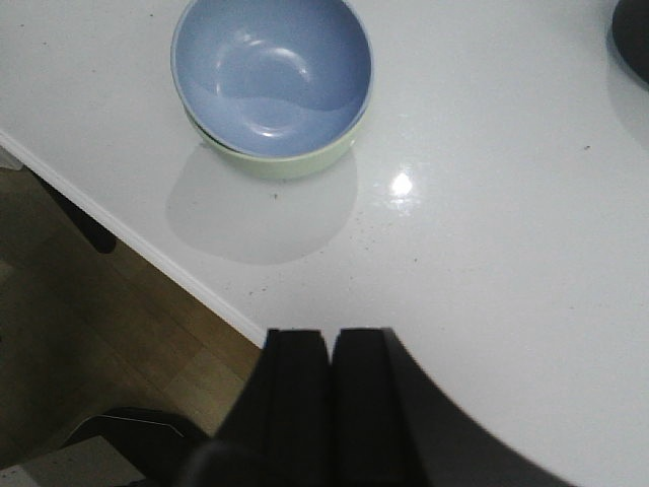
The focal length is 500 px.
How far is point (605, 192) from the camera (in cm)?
37.4
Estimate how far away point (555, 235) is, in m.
0.36
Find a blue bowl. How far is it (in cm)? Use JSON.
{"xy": [274, 73], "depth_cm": 39.0}
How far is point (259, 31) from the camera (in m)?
0.38
